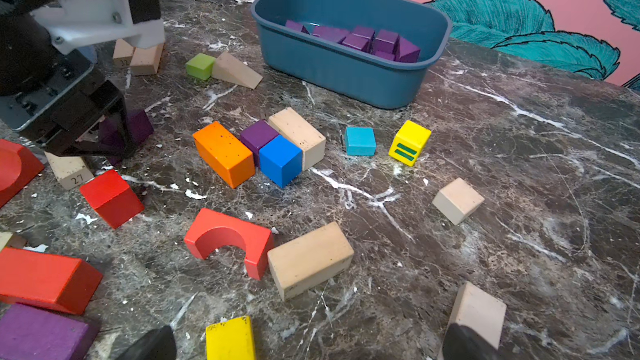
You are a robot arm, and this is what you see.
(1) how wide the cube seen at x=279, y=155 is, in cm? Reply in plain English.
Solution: The width across the cube seen at x=279, y=155 works out to 4.2 cm.
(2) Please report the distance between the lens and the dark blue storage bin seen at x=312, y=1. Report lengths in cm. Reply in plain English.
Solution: As far as I can tell, the dark blue storage bin seen at x=312, y=1 is 43.8 cm from the camera.
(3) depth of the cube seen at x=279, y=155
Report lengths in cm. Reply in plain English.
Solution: The photo places the cube seen at x=279, y=155 at a depth of 26.1 cm.
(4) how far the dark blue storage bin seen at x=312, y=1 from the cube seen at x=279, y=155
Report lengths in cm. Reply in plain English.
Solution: As the crow flies, the dark blue storage bin seen at x=312, y=1 to the cube seen at x=279, y=155 is 30.5 cm.
